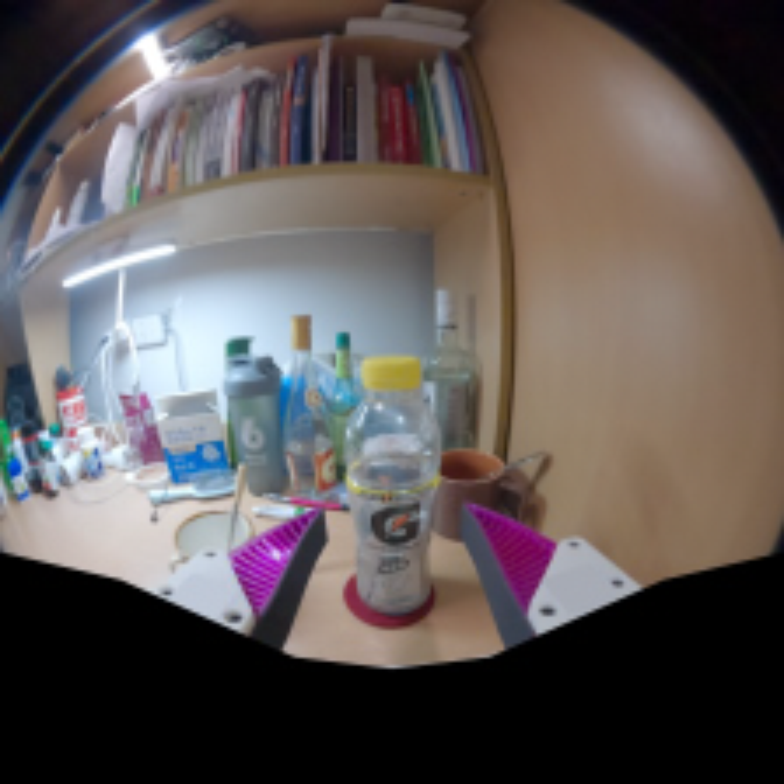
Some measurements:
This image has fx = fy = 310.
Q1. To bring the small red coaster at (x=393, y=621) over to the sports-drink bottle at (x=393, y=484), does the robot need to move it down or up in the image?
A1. up

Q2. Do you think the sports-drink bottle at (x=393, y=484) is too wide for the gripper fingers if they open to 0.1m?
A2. No

